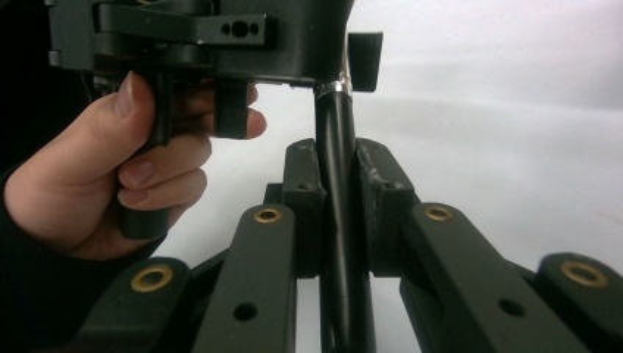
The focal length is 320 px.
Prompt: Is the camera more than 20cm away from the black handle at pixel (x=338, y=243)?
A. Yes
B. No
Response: B

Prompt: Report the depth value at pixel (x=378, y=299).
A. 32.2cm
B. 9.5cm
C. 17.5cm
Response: C

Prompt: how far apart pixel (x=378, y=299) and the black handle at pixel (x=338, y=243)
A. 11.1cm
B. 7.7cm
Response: A

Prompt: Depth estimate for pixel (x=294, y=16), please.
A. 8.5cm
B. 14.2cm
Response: A

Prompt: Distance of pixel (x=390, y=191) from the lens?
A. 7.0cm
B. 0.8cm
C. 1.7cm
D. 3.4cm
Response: A

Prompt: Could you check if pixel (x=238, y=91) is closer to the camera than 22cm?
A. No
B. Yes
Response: B

